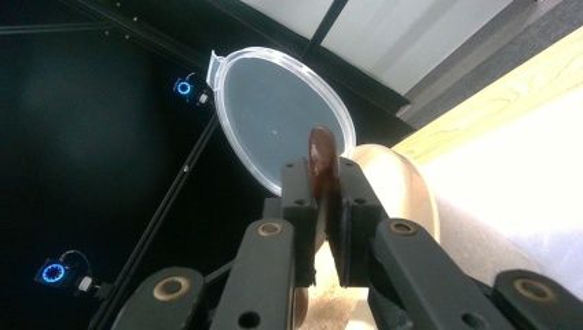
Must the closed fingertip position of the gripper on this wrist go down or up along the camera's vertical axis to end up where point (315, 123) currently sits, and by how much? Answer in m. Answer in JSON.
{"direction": "up", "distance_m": 0.036}

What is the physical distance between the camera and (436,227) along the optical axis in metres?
0.15

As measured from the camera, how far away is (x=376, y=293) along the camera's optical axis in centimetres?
7.5

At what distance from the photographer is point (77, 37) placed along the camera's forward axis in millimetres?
1303

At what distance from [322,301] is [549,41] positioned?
1.55 metres

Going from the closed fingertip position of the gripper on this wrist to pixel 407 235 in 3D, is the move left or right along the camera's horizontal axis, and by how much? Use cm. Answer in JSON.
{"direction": "right", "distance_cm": 1.7}

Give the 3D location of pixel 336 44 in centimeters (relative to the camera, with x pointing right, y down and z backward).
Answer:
(28.4, -75.5, -187.8)

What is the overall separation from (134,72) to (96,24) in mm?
286

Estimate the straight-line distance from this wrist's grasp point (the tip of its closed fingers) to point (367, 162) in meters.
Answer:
0.11

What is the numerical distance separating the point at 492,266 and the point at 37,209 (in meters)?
1.28

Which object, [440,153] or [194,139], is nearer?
[440,153]

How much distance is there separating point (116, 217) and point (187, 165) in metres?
0.33

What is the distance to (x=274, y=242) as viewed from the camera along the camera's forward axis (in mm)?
67

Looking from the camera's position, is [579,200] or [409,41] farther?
[409,41]

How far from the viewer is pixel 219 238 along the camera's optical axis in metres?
1.22

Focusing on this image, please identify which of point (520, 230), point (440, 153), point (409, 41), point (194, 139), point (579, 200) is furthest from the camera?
point (409, 41)

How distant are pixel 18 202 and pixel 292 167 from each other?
127.2 centimetres

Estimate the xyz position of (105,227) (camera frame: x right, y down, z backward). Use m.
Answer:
(-0.669, 0.227, -1.070)

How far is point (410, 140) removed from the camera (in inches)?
20.07

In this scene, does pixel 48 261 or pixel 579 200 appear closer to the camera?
pixel 579 200

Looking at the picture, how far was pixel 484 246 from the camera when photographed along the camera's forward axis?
0.18 m

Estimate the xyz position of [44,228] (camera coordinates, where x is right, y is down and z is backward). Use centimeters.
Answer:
(-82.6, 21.6, -99.4)

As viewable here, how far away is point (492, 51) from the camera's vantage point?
4.952 feet

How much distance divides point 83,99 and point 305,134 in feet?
4.33

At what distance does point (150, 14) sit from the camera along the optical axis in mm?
1444

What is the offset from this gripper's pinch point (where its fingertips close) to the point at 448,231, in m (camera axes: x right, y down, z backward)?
(0.082, 0.032, -0.058)

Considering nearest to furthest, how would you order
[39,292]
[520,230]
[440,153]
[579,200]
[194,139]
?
[579,200]
[520,230]
[440,153]
[39,292]
[194,139]
